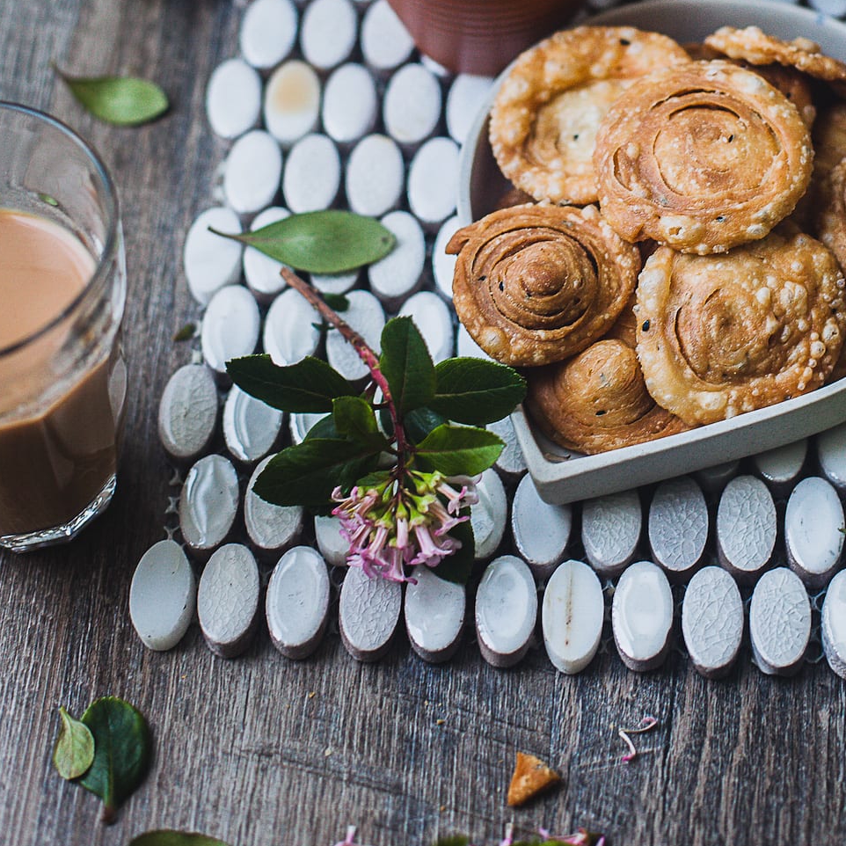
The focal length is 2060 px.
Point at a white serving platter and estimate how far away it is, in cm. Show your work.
Position in the image: (748, 426)
Endpoints: (667, 477), (778, 5)
Apparent size = √((778 - 667)² + (477 - 5)²) = 485 px
True size ≈ 13.4 cm
Distance from the camera = focal length × true size / apparent size = 2060 × 13.4 / 485 = 56.9 cm
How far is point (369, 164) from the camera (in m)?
0.649
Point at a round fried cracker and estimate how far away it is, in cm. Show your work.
Position in the image: (701, 157)
Endpoints: (598, 176), (811, 139)
Apparent size = √((811 - 598)² + (176 - 139)²) = 216 px
True size ≈ 6.0 cm
Distance from the camera = focal length × true size / apparent size = 2060 × 6.0 / 216 = 57.2 cm
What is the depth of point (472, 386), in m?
0.544
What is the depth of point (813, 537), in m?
0.575
